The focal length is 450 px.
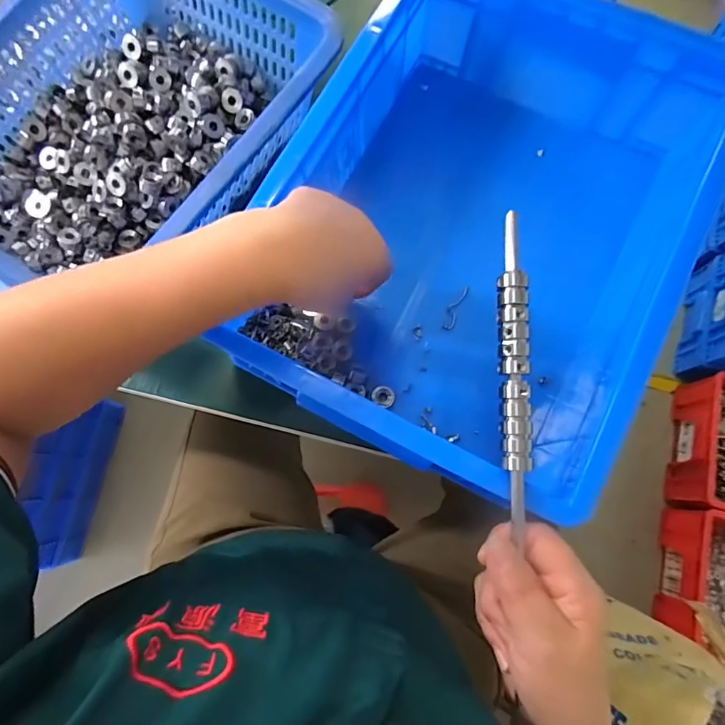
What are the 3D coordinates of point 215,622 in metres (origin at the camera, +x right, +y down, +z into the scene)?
(-0.074, 0.130, 0.215)

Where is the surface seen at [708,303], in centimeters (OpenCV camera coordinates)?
(88.3, -14.6, 121.8)

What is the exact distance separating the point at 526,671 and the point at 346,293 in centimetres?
23.9

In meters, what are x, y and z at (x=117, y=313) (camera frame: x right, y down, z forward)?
(-0.136, -0.027, 0.241)

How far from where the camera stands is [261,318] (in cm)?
39.2

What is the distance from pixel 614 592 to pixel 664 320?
122.2cm

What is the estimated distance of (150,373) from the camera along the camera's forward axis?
41.6 centimetres

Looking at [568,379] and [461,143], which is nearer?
[568,379]

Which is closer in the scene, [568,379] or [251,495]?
[568,379]

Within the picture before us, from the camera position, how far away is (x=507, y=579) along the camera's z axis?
256 millimetres

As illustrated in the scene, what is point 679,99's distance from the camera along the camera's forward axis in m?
0.42

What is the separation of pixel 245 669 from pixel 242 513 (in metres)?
0.33

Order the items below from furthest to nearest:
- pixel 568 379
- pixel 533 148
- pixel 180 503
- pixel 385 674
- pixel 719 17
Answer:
1. pixel 719 17
2. pixel 180 503
3. pixel 533 148
4. pixel 568 379
5. pixel 385 674

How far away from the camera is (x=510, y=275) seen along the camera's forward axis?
0.29 meters

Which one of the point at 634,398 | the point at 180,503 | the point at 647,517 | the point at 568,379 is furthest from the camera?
the point at 647,517

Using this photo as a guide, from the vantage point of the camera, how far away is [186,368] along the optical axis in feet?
1.38

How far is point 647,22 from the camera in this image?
0.40 m

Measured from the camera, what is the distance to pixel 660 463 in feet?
3.96

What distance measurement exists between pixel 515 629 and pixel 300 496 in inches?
13.71

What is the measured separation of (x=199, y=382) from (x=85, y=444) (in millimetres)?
775

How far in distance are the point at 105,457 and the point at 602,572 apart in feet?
4.53

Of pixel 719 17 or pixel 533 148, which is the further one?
pixel 719 17

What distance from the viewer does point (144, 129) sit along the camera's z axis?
1.311 feet
